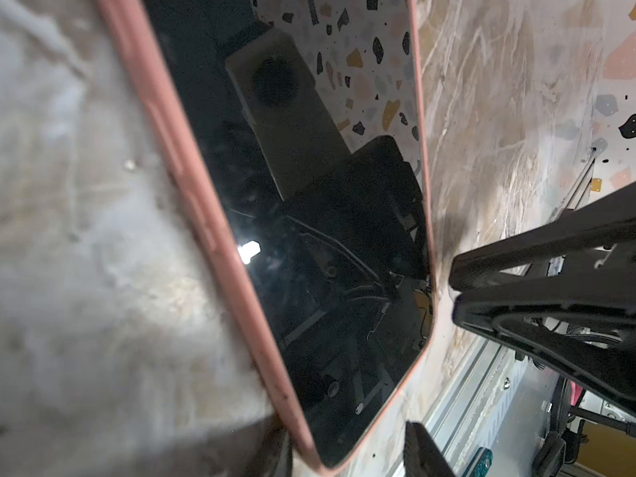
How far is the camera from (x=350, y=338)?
96 millimetres

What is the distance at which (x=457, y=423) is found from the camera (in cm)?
20.2

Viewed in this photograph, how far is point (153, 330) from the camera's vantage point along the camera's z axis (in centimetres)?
6.7

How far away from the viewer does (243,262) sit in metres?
0.070

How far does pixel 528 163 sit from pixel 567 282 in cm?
17.6

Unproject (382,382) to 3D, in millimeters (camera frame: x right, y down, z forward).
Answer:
(22, 46, 110)

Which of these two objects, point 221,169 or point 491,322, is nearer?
point 221,169

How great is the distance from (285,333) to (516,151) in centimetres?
20.6

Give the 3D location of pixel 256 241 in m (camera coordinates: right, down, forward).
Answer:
(-0.013, 0.001, 0.071)

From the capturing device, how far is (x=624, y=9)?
0.433 metres

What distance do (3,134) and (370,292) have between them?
0.082 metres

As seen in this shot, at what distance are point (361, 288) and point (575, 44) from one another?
0.342 metres

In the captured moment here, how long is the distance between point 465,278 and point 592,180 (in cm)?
57.5

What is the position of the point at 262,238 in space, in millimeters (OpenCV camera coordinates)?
(-11, 0, 72)

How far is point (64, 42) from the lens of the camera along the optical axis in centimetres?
5.3

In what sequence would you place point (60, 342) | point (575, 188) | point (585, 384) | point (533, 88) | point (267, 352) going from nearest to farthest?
point (60, 342) → point (267, 352) → point (585, 384) → point (533, 88) → point (575, 188)

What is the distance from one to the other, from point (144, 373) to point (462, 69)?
152 millimetres

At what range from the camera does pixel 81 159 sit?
0.056 meters

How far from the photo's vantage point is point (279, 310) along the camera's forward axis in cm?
7.8

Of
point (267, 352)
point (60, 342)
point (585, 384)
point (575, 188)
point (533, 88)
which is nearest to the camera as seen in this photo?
point (60, 342)

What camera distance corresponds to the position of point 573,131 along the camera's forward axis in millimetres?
343

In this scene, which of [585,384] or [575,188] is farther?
[575,188]

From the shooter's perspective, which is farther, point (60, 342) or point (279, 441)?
point (279, 441)
